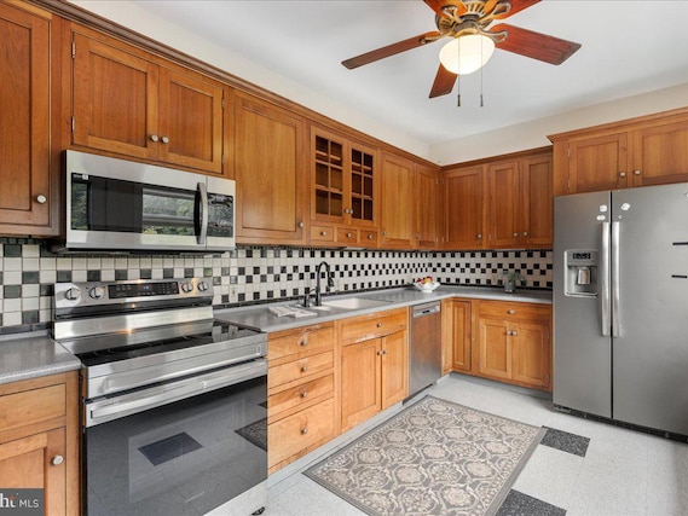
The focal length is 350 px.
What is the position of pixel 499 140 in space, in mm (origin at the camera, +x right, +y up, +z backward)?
(1740, 1307, -3891)

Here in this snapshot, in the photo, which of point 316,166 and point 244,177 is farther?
point 316,166

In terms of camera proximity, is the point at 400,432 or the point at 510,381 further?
the point at 510,381

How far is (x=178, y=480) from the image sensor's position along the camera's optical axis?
1.46m

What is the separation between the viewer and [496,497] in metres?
1.86

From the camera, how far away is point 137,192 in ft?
5.54

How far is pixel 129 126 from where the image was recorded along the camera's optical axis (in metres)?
1.71

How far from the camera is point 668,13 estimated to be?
6.58ft

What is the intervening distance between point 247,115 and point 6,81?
1.09 m

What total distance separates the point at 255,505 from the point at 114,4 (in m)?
2.76

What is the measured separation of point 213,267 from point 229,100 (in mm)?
1036

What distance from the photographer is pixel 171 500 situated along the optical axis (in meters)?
1.44

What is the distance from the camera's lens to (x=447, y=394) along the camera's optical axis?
3239mm

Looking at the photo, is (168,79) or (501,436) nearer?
(168,79)

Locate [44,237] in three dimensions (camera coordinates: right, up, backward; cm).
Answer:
(-138, 9, -163)

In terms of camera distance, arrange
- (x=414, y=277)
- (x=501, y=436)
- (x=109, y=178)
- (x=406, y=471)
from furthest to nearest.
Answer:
(x=414, y=277), (x=501, y=436), (x=406, y=471), (x=109, y=178)

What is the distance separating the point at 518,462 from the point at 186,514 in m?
1.89

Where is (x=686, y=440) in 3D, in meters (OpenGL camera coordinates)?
(2.35, -1.25, -2.39)

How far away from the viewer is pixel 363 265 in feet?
11.8

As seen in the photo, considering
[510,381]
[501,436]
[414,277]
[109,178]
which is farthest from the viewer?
[414,277]

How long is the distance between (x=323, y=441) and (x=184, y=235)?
150 centimetres

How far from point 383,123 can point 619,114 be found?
214cm

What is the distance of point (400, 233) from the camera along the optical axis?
3485 mm
